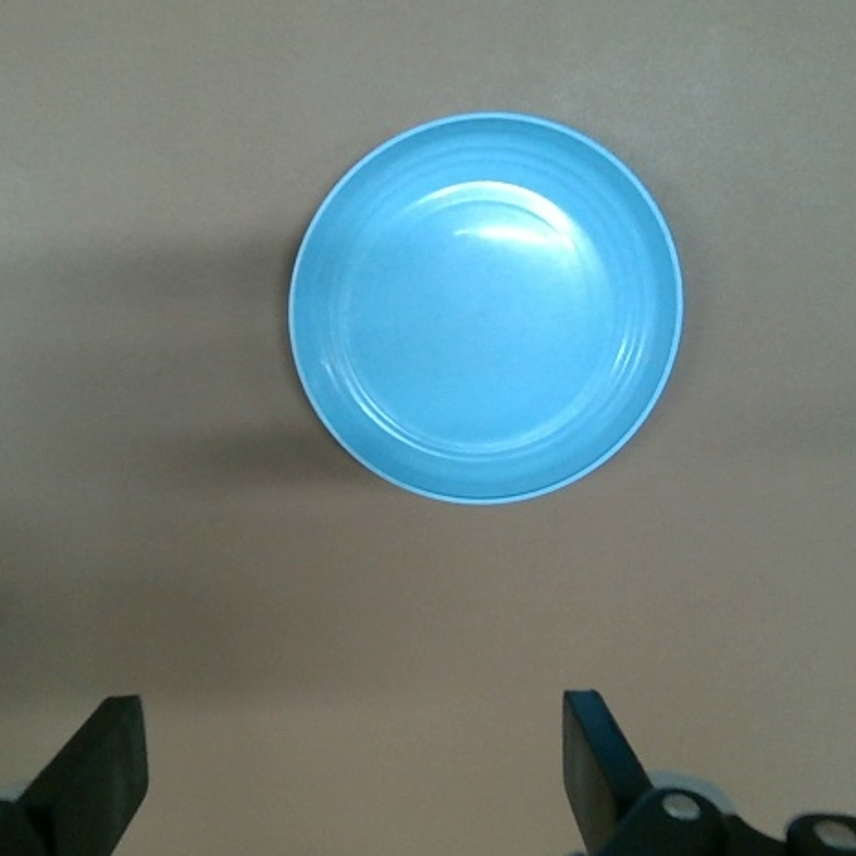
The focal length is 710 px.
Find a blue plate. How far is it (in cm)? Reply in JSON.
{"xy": [487, 307], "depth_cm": 37.5}
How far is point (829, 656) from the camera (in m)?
0.44
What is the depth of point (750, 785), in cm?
47.2
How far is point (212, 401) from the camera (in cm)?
40.4
